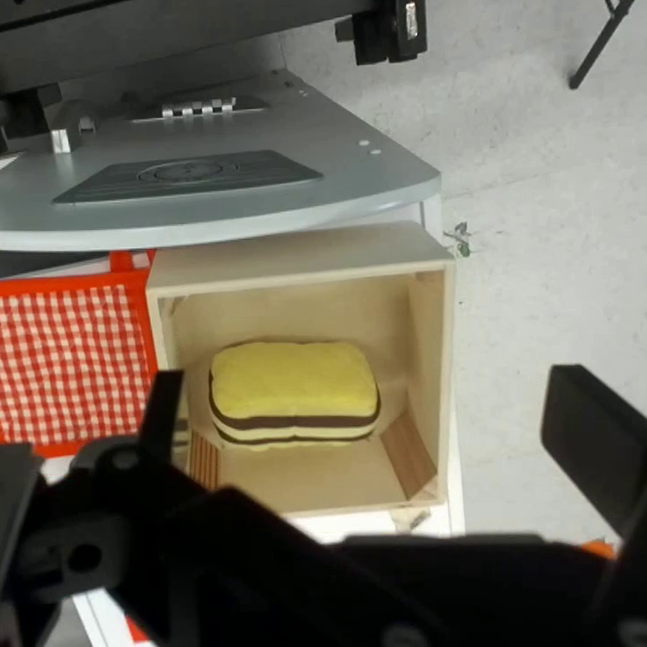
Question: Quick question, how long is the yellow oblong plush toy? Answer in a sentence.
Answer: The physical length of the yellow oblong plush toy comes to roughly 0.083 meters.

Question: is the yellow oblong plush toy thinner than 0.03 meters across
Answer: no

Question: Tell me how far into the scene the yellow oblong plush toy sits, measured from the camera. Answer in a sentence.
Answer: The yellow oblong plush toy has a depth from the camera of 0.321 meters.

